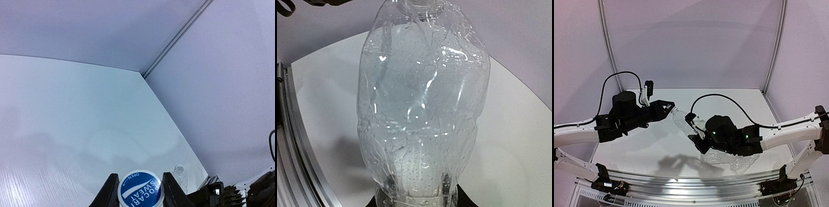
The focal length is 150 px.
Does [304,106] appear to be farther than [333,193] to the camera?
Yes

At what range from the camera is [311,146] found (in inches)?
10.40

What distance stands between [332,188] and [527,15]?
0.734m

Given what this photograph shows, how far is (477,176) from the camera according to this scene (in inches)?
10.05

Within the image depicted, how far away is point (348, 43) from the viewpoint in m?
0.504

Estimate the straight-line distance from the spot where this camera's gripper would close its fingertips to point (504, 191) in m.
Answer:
0.272

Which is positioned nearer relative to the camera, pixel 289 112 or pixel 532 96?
pixel 289 112

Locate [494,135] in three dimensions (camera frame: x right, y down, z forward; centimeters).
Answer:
(20.3, 7.7, 31.6)

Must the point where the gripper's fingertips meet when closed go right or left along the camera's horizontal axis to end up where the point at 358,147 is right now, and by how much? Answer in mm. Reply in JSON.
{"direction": "left", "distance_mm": 109}

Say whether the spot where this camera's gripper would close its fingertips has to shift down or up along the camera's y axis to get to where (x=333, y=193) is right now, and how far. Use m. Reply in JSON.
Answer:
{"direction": "down", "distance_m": 0.117}

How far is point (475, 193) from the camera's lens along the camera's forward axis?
0.233 meters

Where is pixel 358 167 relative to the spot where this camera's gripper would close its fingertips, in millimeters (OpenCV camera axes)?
(-103, 71, 160)

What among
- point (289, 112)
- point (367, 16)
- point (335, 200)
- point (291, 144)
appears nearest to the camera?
point (335, 200)

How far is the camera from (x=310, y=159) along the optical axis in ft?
0.808

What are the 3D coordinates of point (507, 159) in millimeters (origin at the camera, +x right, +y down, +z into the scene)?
(223, 128, 277)

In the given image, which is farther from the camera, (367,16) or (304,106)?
(367,16)

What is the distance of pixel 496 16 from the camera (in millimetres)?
437

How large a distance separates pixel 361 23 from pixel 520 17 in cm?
64.9

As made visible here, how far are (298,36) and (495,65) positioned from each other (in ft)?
2.507

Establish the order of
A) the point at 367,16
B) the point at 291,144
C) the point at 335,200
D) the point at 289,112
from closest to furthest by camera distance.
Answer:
the point at 335,200 → the point at 291,144 → the point at 289,112 → the point at 367,16

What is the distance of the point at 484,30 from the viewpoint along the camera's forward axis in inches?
20.16

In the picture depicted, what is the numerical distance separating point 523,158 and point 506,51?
1.369 feet

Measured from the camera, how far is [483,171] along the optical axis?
0.858 feet

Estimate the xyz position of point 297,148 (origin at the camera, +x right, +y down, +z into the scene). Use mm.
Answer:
(-255, 101, 254)

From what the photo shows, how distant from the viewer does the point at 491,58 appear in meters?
0.524

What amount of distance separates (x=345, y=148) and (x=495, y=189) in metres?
0.322

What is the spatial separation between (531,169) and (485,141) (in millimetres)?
154
